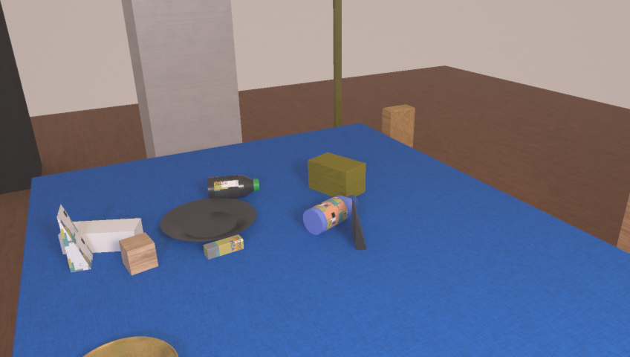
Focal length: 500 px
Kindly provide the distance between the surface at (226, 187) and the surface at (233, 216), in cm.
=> 9.5 centimetres
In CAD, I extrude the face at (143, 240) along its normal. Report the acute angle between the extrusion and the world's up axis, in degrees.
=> 0°
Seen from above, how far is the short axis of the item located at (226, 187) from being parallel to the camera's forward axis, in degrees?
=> 9°
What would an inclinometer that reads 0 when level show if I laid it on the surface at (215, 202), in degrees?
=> 19°
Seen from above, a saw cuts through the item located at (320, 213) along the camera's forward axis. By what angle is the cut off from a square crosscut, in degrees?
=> 47°
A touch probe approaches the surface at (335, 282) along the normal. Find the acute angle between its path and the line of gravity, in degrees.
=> 0°
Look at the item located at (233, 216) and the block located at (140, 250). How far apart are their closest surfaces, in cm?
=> 5.0 centimetres
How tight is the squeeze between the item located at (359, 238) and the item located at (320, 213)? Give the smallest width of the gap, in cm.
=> 1.9 centimetres
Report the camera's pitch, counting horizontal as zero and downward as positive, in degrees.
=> 23°
